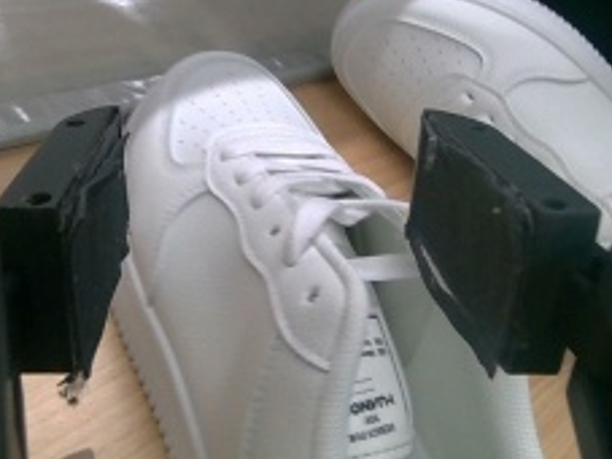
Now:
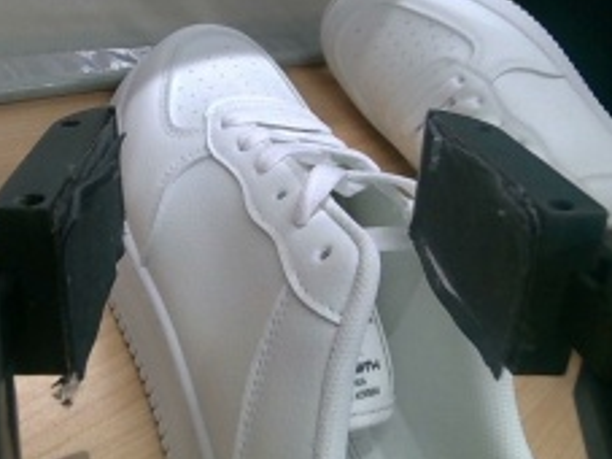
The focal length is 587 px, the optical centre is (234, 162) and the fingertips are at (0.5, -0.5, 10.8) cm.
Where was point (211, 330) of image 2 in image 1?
[210, 373]
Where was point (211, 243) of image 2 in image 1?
[209, 281]
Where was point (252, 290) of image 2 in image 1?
[247, 331]
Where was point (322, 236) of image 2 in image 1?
[311, 275]
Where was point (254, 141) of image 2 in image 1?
[251, 174]
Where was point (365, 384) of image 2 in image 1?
[378, 422]
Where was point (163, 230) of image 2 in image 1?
[165, 270]
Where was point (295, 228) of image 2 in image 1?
[285, 267]
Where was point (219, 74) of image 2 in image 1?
[222, 103]
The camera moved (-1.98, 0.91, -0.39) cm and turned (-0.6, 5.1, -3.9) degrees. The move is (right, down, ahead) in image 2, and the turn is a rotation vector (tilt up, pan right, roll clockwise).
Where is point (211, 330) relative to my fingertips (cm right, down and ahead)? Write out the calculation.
Same point in image 1: (210, 373)
Lens distortion: small
Corrected for the turn = (210, 373) rotated by (0.6, -5.1, 3.9) degrees = (143, 364)
Disparity in x = 143 - 211 = -68 px
Pixels from centre = 143 - 234 = -91 px
Depth = (focal length · move right - pixels from centre · move ahead) / disparity = (587 · (-1.98) - (-91) · (-0.39)) / (-68) = (-1162.26 - 35.49) / (-68) = -1197.75 / (-68) = 17.6 cm
Right of the camera = (x - centre x) · depth / focal length = (211 - 234) · 17.6 / 587 = -0.7 cm
Down from the camera = (y - centre y) · depth / focal length = (330 - 162) · 17.6 / 587 = 5.0 cm
From the fingertips = (right, down, depth) - fingertips = (-0.7, 5.0, 17.6) - (0.5, -0.5, 10.8) = (-1.2, 5.5, 6.8) cm
Would the fingertips close on that exact spot? no
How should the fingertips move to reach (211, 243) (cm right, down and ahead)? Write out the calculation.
Same point in image 1: (209, 281)
Lens distortion: small
Corrected for the turn = (209, 281) rotated by (0.6, -5.1, 3.9) degrees = (149, 272)
Disparity in x = 149 - 211 = -62 px
Pixels from centre = 149 - 234 = -85 px
Depth = (focal length · move right - pixels from centre · move ahead) / disparity = (587 · (-1.98) - (-85) · (-0.39)) / (-62) = (-1162.26 - 33.15) / (-62) = -1195.41 / (-62) = 19.3 cm
Right of the camera = (x - centre x) · depth / focal length = (211 - 234) · 19.3 / 587 = -0.8 cm
Down from the camera = (y - centre y) · depth / focal length = (243 - 162) · 19.3 / 587 = 2.7 cm
From the fingertips = (right, down, depth) - fingertips = (-0.8, 2.7, 19.3) - (0.5, -0.5, 10.8) = (-1.3, 3.2, 8.5) cm
Would the fingertips close on that exact spot? no
